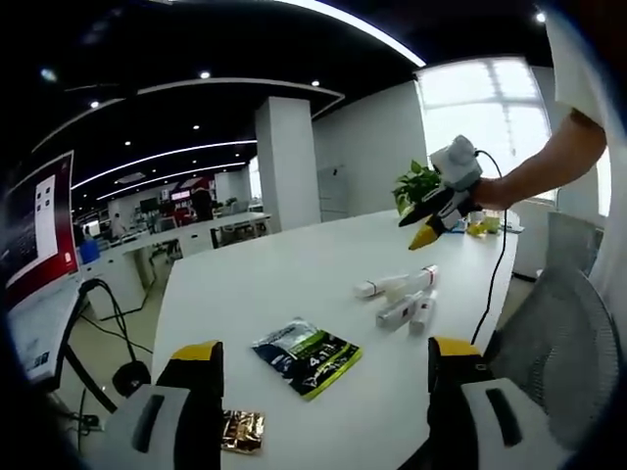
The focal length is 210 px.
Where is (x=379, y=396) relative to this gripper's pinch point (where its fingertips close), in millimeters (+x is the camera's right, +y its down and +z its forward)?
(73, 134, 78)

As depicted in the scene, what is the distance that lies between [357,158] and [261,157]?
1.526 metres

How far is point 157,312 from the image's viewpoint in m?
1.686

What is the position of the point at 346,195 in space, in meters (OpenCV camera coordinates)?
(0.397, -0.912, 3.485)

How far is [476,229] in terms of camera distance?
776 millimetres

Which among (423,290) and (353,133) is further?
(353,133)

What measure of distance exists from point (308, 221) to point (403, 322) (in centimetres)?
286.5

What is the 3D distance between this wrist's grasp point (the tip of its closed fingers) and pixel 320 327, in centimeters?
25.4

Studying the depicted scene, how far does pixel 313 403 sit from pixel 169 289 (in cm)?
62.7

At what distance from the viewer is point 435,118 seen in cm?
199.7

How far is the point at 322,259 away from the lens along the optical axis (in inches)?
27.89

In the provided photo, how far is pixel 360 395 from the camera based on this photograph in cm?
21.0

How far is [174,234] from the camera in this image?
6.913 ft

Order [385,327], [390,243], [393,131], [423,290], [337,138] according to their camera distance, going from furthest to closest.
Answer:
1. [337,138]
2. [393,131]
3. [390,243]
4. [423,290]
5. [385,327]

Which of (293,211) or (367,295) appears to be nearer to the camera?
(367,295)

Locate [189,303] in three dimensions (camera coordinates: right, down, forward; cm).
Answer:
(-36.8, 15.1, 47.0)

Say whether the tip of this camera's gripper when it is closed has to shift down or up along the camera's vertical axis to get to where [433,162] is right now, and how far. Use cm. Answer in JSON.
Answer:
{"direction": "up", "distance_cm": 19.0}

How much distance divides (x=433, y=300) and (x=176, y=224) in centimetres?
440.4

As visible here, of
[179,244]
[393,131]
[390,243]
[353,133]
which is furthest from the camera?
[353,133]

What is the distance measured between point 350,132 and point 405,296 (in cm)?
335.7

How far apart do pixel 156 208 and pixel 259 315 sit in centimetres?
548.0

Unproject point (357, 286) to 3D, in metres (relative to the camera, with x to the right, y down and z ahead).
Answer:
(0.074, 0.084, 0.443)

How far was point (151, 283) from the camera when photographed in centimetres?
235.5

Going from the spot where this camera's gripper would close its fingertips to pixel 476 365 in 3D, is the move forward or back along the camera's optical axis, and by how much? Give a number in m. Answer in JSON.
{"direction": "back", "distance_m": 0.064}

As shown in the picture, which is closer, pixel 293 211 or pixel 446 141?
pixel 446 141

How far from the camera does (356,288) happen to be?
447 millimetres

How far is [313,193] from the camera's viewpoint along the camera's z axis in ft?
10.182
